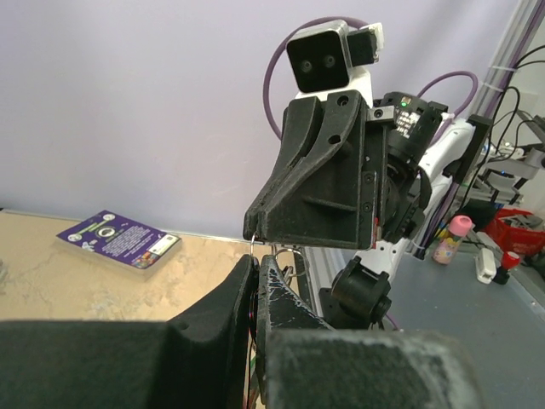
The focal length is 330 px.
farther from camera (the spot at pixel (249, 53) vs the spot at pixel (104, 174))	The spot at pixel (104, 174).
distance camera to the spot at pixel (81, 95)	64.1 centimeters.
the spot at pixel (408, 102) compared to the spot at pixel (473, 100), nearer	The spot at pixel (408, 102).
depth to the spot at pixel (109, 184)	73.9 centimeters.
the spot at pixel (83, 187) depth value	73.9 centimeters.
